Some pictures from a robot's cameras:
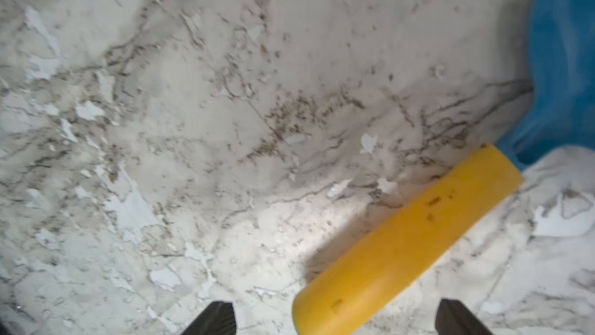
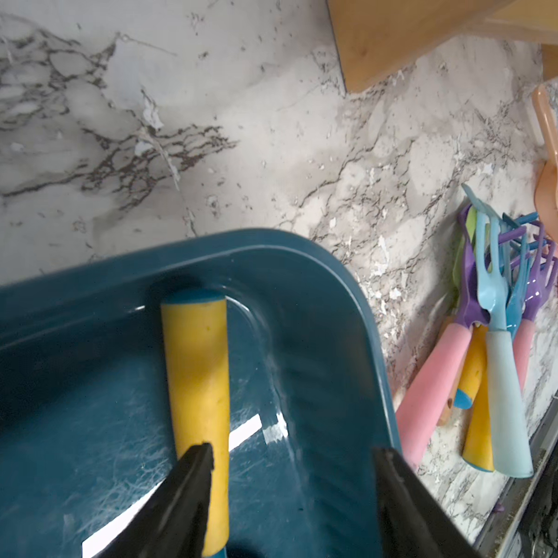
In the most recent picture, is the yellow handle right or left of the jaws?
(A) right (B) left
B
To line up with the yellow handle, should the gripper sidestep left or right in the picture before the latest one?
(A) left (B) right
B
